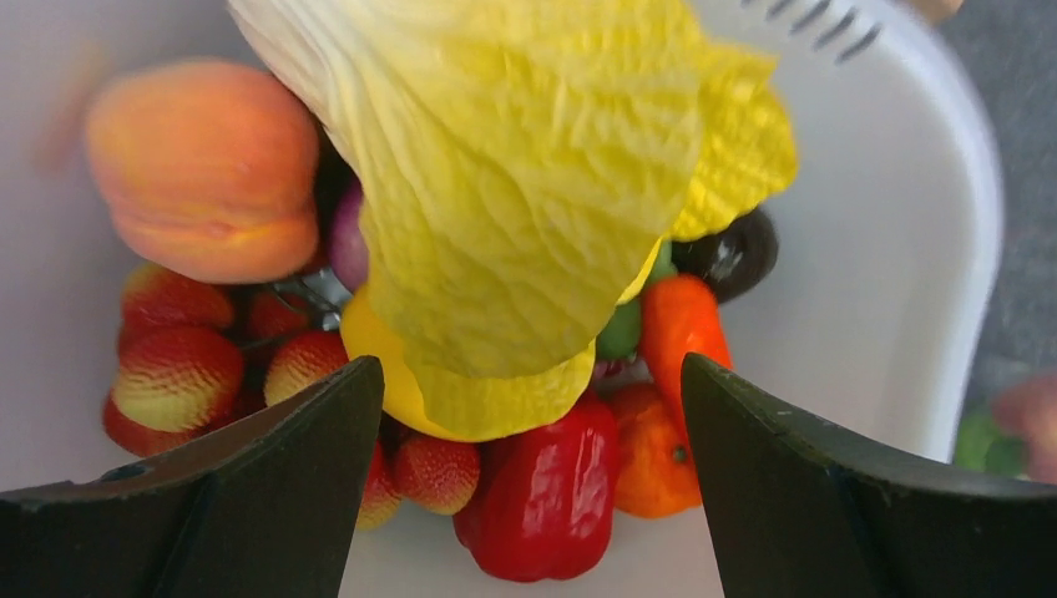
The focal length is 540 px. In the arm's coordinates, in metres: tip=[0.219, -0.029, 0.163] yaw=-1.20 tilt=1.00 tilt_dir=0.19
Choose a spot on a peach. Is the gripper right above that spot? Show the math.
Peach: pixel (200, 130)
Going straight down, the gripper lands at: (530, 368)
Gap right in the picture: about -0.094 m
Gap up in the picture: about 0.072 m
Picture right, in the arm's axes = (cos(yaw), sin(yaw)) = (cos(-1.20), sin(-1.20)) = (0.362, -0.932)
Picture up, in the arm's axes = (-sin(yaw), cos(yaw)) = (0.932, 0.362)
Move = gap right * picture right + gap up * picture up = -0.094 * (0.362, -0.932) + 0.072 * (0.932, 0.362) = (0.033, 0.114) m
Goal = tip + move = (0.219, -0.029) + (0.033, 0.114) = (0.252, 0.085) m
Length of the move = sqrt(0.033^2 + 0.114^2) = 0.119 m
Lined up (within 0.02 m)? 0.119 >= 0.02, so no
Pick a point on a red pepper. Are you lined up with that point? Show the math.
Red pepper: pixel (534, 523)
Going straight down, the gripper lands at: (530, 368)
Gap right in the picture: about 0.023 m
Gap up in the picture: about -0.067 m
Picture right, in the arm's axes = (cos(yaw), sin(yaw)) = (cos(-1.20), sin(-1.20)) = (0.362, -0.932)
Picture up, in the arm's axes = (-sin(yaw), cos(yaw)) = (0.932, 0.362)
Move = gap right * picture right + gap up * picture up = 0.023 * (0.362, -0.932) + (-0.067) * (0.932, 0.362) = (-0.054, -0.046) m
Goal = tip + move = (0.219, -0.029) + (-0.054, -0.046) = (0.165, -0.075) m
Length of the move = sqrt((-0.054)^2 + (-0.046)^2) = 0.071 m
Lined up (within 0.02 m)? 0.071 >= 0.02, so no
